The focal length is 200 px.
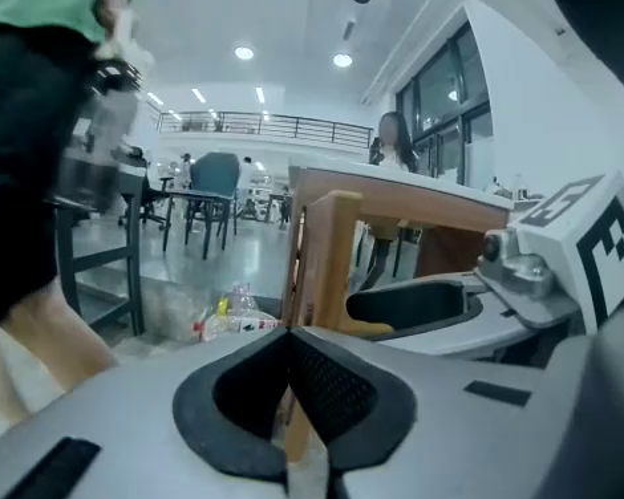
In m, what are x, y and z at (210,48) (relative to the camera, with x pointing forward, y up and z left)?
(3.696, 5.926, 2.841)

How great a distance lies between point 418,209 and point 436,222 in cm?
5.5

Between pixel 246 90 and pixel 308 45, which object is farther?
pixel 246 90

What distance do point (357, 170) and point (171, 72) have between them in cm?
818.6

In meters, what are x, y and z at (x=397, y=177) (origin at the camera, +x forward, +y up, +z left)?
(0.377, 0.142, -0.176)

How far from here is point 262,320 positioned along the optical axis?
0.580 m

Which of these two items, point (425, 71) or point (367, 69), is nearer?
point (425, 71)

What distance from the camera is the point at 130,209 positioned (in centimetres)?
61.1

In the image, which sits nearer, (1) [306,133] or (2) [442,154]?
(2) [442,154]

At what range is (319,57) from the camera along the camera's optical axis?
4308 millimetres

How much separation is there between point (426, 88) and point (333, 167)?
224.70 inches

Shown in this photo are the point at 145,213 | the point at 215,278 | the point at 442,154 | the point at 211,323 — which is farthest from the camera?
the point at 442,154

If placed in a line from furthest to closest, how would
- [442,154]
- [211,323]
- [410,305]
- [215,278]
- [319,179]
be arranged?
1. [442,154]
2. [215,278]
3. [211,323]
4. [319,179]
5. [410,305]

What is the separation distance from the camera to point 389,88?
4.601 m

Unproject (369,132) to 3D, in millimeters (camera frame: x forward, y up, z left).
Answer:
(5875, 3806, -1992)

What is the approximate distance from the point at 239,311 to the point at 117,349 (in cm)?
60.9

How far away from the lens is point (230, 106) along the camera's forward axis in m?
5.129

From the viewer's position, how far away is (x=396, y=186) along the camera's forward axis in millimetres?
381

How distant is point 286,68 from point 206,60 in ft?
8.589

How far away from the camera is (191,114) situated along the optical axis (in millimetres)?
4947

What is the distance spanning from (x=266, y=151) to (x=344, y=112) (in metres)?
3.000

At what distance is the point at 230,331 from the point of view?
0.559 m

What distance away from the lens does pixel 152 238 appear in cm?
139.4
